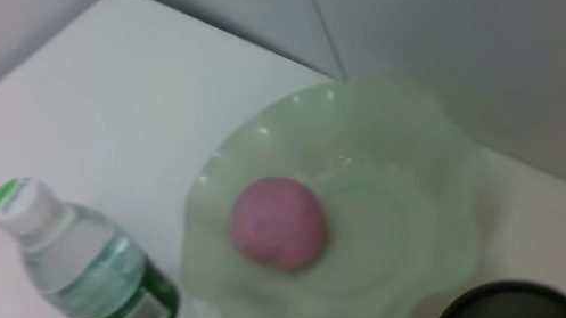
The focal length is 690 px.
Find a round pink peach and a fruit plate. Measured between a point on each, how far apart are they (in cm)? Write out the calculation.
Round pink peach: pixel (278, 223), depth: about 46.7 cm
Fruit plate: pixel (392, 169), depth: about 52.7 cm
Difference across the image: about 8.9 cm
Depth difference = 52.7 - 46.7 = 6.0 cm
Straight-line distance = sqrt(difference across the image^2 + depth difference^2) = sqrt(8.9^2 + 6.0^2) = 10.7 cm
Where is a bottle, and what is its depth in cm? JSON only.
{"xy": [82, 262], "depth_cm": 40.6}
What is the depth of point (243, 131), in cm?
53.7
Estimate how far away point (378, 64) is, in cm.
54.8
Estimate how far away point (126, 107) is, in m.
0.69
